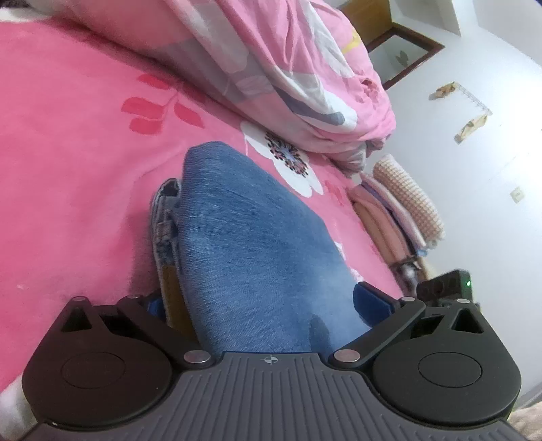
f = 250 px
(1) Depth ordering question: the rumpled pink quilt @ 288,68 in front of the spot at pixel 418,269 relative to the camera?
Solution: yes
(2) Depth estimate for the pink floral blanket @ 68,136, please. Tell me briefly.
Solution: Maybe 12.1 cm.
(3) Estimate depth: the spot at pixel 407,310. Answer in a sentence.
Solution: That's 8.3 cm.
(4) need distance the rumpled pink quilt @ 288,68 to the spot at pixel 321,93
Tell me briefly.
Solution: Around 8.3 cm.
